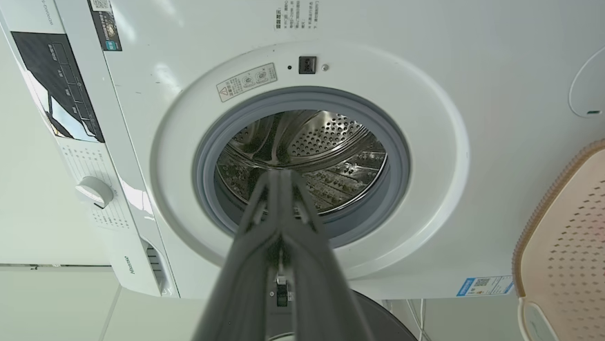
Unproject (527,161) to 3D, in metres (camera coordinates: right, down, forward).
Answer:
(0.339, -0.014, 0.535)

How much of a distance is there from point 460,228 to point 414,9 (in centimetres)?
39.7

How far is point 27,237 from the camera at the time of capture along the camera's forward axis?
4.733ft

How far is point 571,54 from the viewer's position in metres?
0.432

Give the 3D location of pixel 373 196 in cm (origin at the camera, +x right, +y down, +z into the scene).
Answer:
(12.6, 4.7, 63.1)

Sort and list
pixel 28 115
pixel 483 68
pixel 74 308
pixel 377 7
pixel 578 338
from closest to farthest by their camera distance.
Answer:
pixel 377 7
pixel 483 68
pixel 578 338
pixel 28 115
pixel 74 308

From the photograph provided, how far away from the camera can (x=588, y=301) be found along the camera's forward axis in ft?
1.753

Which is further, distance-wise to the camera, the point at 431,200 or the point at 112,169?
the point at 431,200

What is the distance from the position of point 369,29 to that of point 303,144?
1.812 ft

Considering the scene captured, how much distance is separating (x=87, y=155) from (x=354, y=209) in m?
0.472

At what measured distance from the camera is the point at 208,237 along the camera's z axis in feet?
2.054

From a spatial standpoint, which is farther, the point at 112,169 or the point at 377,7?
the point at 112,169

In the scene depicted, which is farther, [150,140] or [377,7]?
[150,140]

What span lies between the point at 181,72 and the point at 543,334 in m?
0.618

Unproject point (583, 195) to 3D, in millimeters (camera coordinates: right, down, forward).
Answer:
(385, 34, 487)

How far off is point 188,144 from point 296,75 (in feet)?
0.622

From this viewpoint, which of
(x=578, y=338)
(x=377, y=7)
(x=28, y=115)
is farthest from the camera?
(x=28, y=115)

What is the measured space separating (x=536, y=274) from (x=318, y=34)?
505mm

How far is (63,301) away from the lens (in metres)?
1.370

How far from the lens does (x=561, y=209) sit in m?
0.507

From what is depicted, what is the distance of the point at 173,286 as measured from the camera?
68.7 centimetres

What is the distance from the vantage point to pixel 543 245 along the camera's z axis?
0.551m

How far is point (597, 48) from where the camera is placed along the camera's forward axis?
429mm
